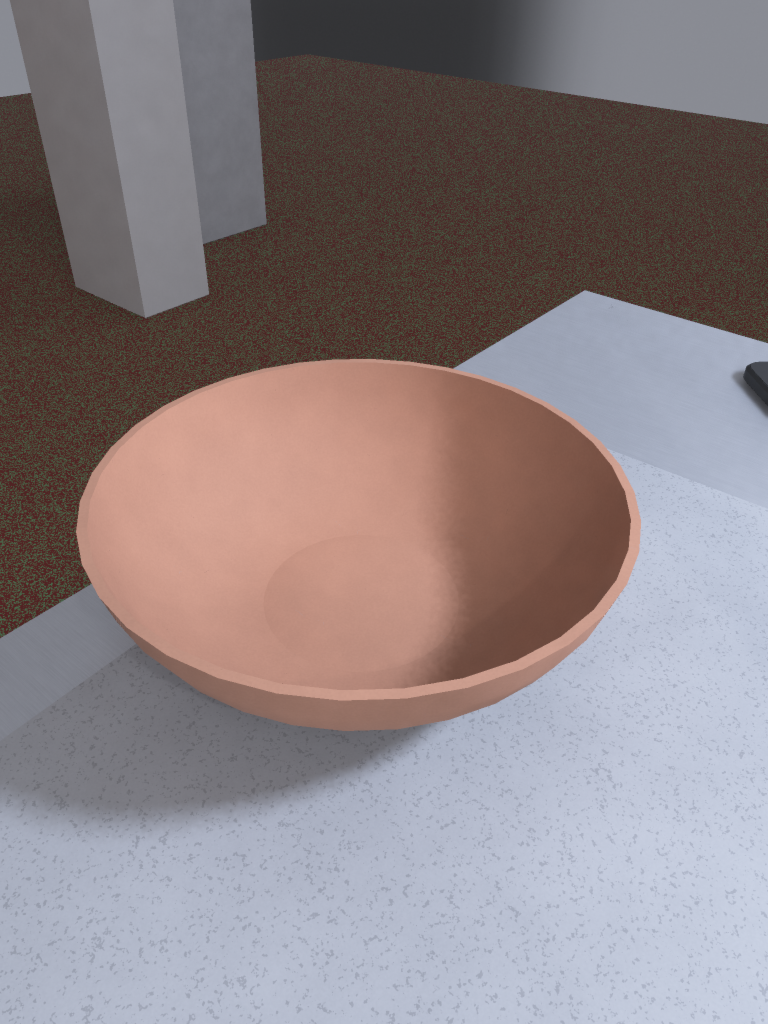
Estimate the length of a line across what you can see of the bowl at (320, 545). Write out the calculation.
True size: about 16.1 cm
Edge pixels: (78, 545), (639, 545)
Size in pixels = 639 - 78 = 561 px
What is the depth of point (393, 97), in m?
4.367
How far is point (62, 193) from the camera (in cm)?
193.3
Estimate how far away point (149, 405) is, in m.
1.620
